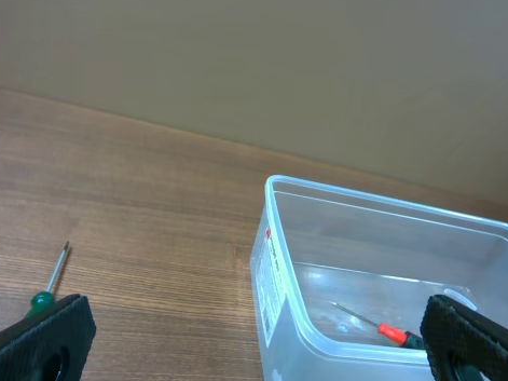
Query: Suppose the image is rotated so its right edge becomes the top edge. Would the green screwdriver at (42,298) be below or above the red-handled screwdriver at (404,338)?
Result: below
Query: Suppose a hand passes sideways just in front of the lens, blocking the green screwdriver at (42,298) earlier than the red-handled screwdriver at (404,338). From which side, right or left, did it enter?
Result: left
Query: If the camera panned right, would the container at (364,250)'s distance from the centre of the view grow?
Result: no
